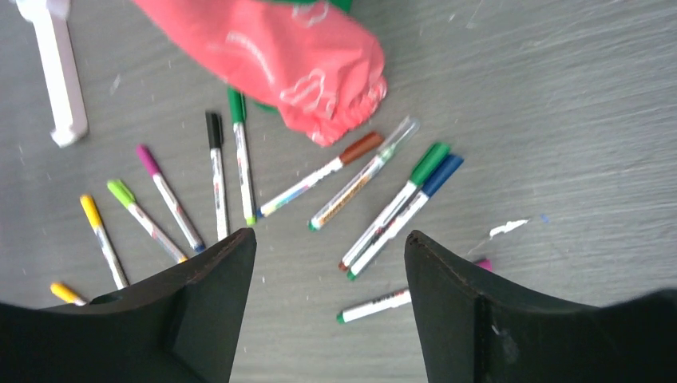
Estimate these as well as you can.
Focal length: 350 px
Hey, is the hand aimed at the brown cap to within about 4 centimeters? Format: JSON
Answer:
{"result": false}
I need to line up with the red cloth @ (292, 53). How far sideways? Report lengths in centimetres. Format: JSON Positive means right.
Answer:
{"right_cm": -2.1}
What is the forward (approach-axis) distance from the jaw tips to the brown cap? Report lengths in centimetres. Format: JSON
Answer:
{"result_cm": 14.7}
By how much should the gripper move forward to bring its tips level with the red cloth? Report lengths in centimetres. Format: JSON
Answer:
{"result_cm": 11.2}
